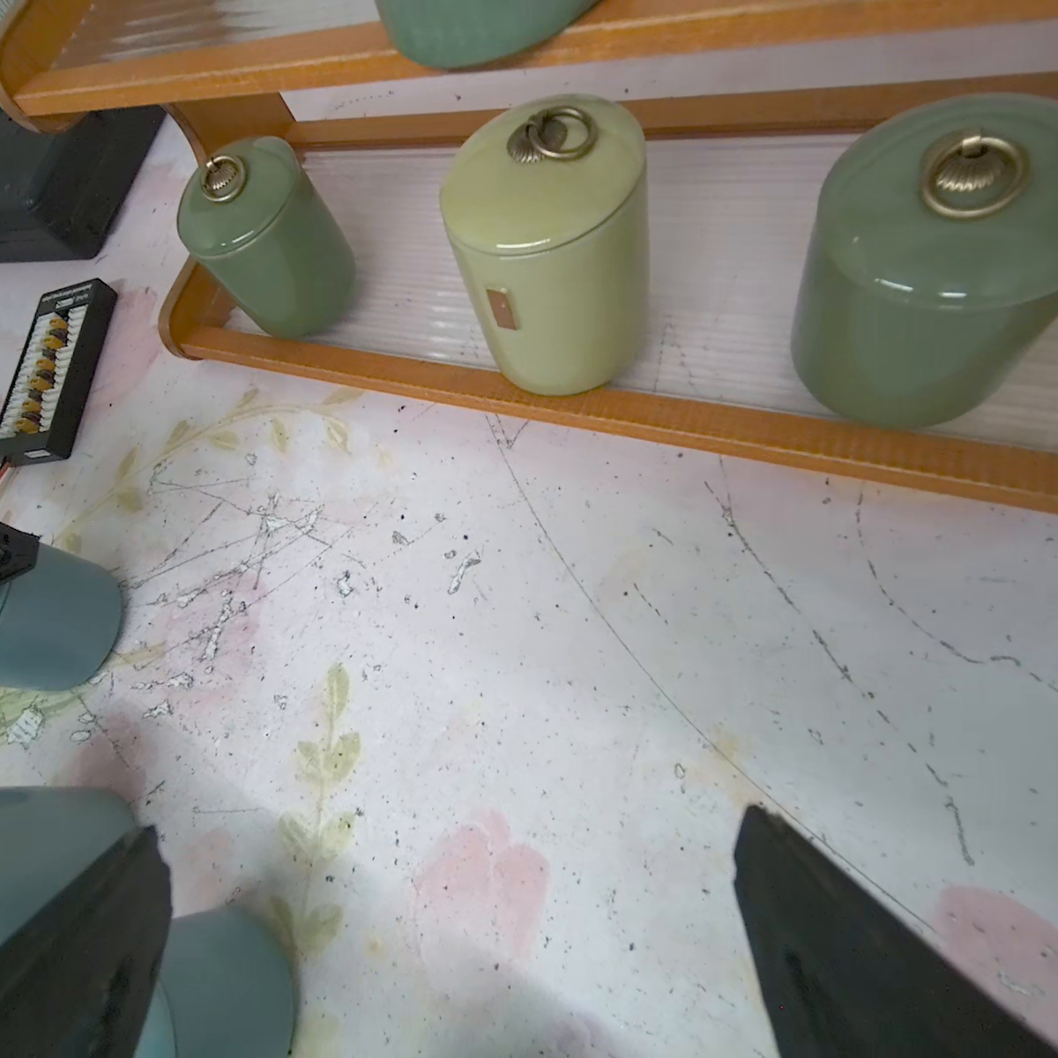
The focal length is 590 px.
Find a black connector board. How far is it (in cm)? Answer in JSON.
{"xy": [40, 416], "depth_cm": 44.3}
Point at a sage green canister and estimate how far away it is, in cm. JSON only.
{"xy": [980, 200], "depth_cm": 16.2}
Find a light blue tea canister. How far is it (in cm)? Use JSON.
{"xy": [34, 637], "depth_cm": 31.7}
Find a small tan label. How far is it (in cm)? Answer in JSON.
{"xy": [498, 295], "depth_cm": 23.6}
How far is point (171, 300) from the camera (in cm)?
39.0
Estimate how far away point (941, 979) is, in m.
0.061
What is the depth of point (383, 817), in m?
0.270
